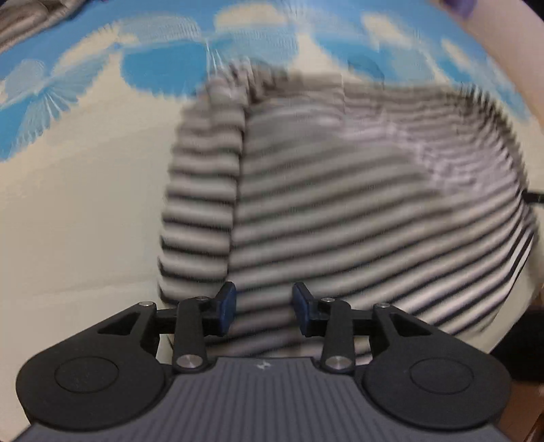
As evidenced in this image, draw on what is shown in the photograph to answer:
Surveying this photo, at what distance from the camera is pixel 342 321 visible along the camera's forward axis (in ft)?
0.27

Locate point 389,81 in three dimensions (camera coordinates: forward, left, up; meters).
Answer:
(0.290, -0.179, 0.215)

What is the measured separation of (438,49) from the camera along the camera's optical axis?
1.327ft

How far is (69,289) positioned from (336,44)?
45.7 centimetres

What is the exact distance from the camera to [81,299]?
14.8cm

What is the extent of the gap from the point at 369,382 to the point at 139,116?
27.0cm

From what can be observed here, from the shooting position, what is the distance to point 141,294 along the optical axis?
0.518 ft

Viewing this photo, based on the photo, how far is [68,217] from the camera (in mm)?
168

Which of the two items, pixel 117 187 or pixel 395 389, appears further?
pixel 117 187

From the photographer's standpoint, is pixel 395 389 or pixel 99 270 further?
pixel 99 270

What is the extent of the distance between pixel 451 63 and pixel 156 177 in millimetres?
680

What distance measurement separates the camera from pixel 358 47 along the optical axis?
1.042 ft

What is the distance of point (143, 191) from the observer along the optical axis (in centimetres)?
18.5

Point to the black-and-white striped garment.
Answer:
(340, 210)

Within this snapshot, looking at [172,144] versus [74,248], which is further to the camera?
[172,144]

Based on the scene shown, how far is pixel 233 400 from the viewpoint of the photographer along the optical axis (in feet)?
0.15

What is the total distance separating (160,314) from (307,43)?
0.39 metres

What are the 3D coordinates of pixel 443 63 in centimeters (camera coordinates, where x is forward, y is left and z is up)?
(37.1, -39.8, 37.3)
